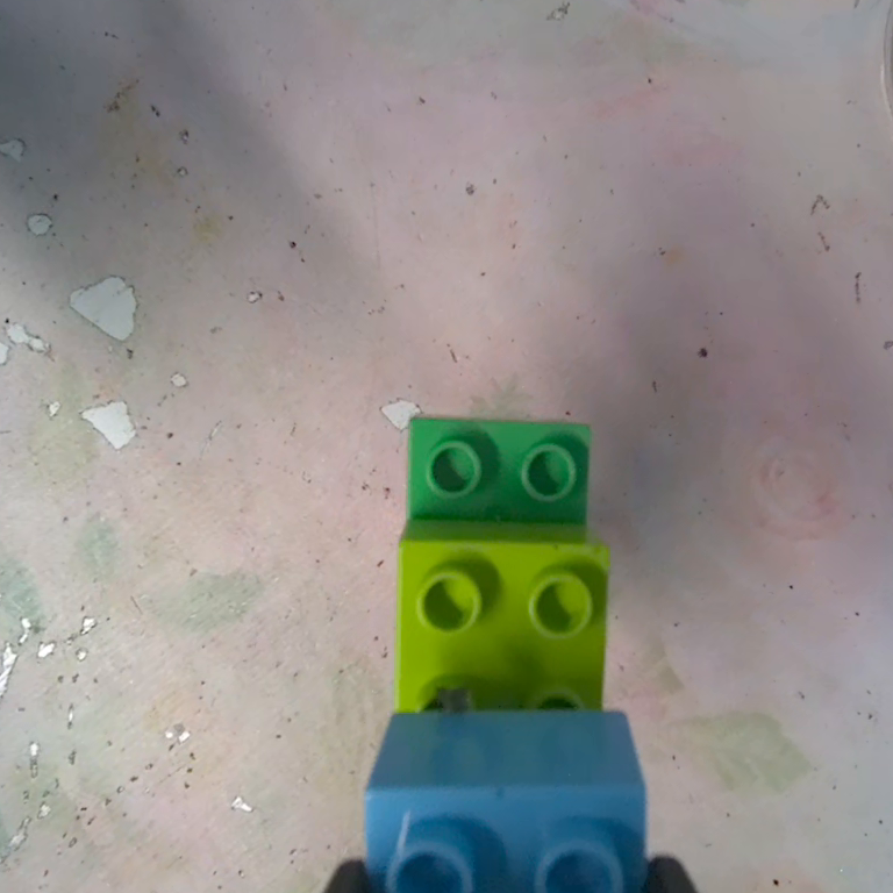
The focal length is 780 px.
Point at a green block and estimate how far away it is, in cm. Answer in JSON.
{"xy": [499, 591], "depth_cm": 11.0}
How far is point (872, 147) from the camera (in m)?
0.286
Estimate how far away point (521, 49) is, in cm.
27.2
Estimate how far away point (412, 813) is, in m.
0.085
